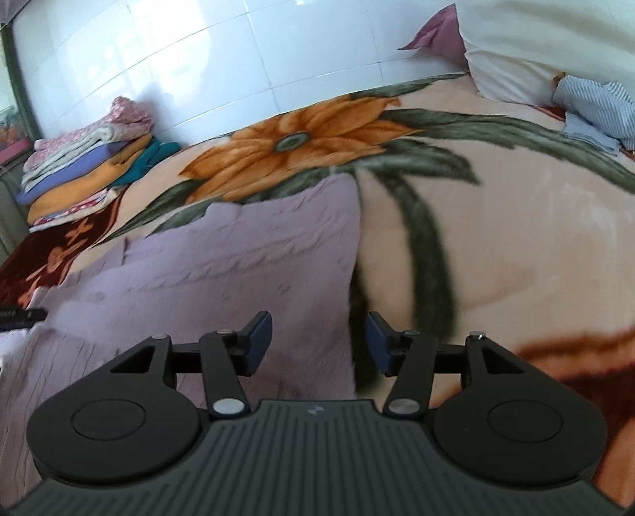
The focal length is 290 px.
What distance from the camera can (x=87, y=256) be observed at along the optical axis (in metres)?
0.42

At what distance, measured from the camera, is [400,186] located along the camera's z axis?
281 millimetres

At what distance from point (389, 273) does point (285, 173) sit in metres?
0.26

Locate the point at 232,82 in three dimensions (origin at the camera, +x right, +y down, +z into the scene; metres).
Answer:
(-0.251, -0.495, 0.758)

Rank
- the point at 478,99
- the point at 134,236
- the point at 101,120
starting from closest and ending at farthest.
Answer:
the point at 134,236 → the point at 478,99 → the point at 101,120

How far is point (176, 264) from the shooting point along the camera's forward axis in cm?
26.9

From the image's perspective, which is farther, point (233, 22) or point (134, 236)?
point (233, 22)

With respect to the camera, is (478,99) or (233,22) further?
(233,22)

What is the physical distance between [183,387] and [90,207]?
0.74 m

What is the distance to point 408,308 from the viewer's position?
0.19m

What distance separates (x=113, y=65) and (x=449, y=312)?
1.07 m

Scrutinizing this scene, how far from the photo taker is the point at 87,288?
30.1cm

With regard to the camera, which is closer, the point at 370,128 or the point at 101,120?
the point at 370,128

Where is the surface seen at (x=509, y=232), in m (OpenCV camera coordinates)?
(0.154, -0.014, 0.201)

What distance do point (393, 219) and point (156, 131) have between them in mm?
891

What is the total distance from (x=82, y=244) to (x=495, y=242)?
749 millimetres

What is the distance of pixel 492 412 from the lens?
49mm

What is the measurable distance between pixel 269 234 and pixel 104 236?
1.590ft

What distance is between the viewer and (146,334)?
0.21 meters

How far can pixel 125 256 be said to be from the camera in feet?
1.13

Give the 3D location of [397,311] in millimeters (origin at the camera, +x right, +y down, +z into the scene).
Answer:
(53, 41, 188)

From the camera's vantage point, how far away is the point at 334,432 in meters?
0.05

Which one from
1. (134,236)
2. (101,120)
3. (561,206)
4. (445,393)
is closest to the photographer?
(445,393)
